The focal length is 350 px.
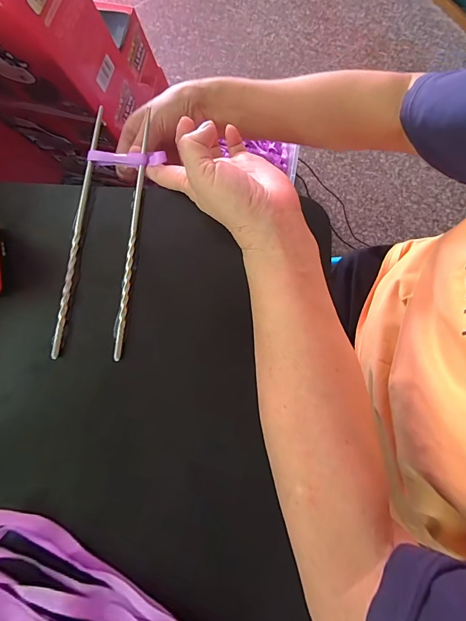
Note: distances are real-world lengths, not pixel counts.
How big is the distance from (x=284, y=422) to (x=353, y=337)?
0.27m

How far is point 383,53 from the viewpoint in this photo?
1040mm

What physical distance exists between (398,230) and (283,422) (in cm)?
99.1

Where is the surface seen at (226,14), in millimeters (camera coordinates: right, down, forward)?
(-25, -1105, 1084)

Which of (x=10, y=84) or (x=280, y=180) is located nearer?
(x=280, y=180)

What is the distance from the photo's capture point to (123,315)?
0.30 m

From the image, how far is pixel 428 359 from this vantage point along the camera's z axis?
29.7cm

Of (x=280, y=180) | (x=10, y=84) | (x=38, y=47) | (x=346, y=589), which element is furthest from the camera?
(x=10, y=84)

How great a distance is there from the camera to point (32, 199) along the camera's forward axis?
0.31m

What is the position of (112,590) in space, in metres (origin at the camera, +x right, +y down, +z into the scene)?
(-0.080, 0.182, 0.305)

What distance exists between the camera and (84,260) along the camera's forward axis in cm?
30.4

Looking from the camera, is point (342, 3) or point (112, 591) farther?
point (342, 3)

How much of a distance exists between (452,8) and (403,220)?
0.89m

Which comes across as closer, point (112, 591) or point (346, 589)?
point (346, 589)

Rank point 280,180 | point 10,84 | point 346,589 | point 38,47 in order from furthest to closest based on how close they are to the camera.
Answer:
point 10,84
point 38,47
point 280,180
point 346,589

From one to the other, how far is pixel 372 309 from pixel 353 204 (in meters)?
0.71

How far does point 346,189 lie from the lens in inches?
41.11

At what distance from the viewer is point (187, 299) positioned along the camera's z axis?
1.078 ft

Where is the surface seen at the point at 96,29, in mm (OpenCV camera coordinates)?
(-176, -363, 390)

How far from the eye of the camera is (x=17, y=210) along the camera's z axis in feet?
1.04

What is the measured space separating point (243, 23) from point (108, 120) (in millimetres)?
997

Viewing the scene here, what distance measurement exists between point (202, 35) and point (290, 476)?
1402 millimetres

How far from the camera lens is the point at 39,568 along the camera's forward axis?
1.001ft
